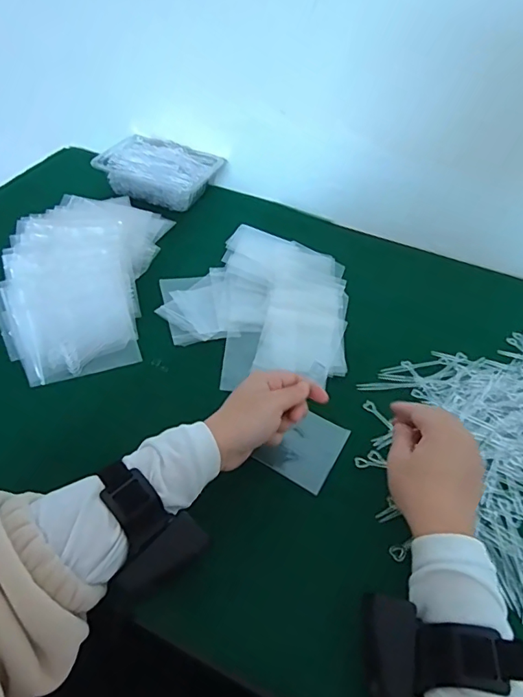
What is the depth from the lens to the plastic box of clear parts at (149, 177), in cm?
76.4
